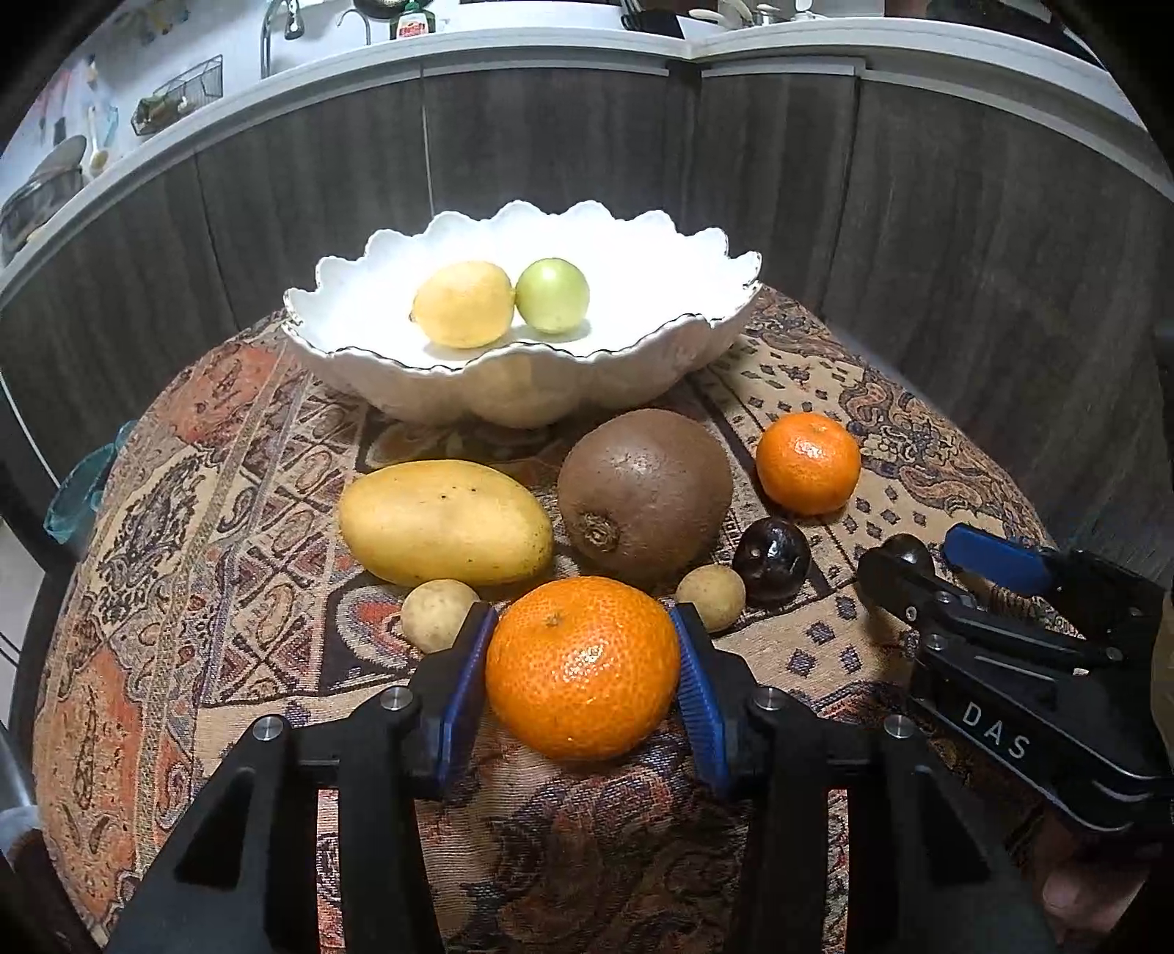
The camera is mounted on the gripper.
Set the gripper width for the brown kiwi at <646, 488>: how wide is it?
about 5.9 cm

What's the distance between the small pale round fruit at <434, 610> and the white scalloped bowl at <670, 296>?
about 26.0 cm

Compute the depth of the white scalloped bowl at <670, 296> in camera coordinates.
about 28.7 cm

